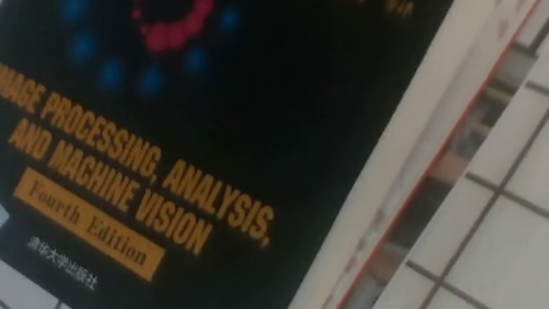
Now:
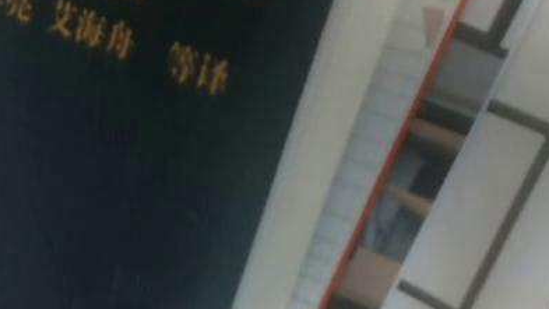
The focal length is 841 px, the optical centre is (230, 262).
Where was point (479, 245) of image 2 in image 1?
[513, 153]
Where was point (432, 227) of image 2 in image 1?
[489, 142]
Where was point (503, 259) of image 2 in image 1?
[525, 160]
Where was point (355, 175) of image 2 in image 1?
[456, 91]
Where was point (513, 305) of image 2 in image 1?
[527, 185]
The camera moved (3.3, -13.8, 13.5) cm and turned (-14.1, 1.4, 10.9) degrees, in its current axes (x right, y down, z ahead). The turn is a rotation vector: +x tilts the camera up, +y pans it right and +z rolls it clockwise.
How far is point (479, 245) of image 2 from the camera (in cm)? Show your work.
Same point in image 1: (513, 153)
Lens distortion: small
Without the rotation = (513, 153) rotated by (14.1, -1.4, -10.9) degrees = (462, -121)
Disparity in y = -121 - 245 = -366 px
Pixels from centre = -121 - 262 = -383 px
Depth = (focal length * move down - pixels from centre * move ahead) / disparity = (841 * (-13.8) - (-383) * 13.5) / (-366) = (-11605.8 - (-5170.5)) / (-366) = -6435.3 / (-366) = 17.6 cm
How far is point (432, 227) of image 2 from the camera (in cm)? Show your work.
Same point in image 1: (489, 142)
Lens distortion: small
Without the rotation = (489, 142) rotated by (14.1, -1.4, -10.9) degrees = (436, -129)
Disparity in y = -129 - 227 = -356 px
Pixels from centre = -129 - 262 = -391 px
Depth = (focal length * move down - pixels from centre * move ahead) / disparity = (841 * (-13.8) - (-391) * 13.5) / (-356) = (-11605.8 - (-5278.5)) / (-356) = -6327.3 / (-356) = 17.8 cm
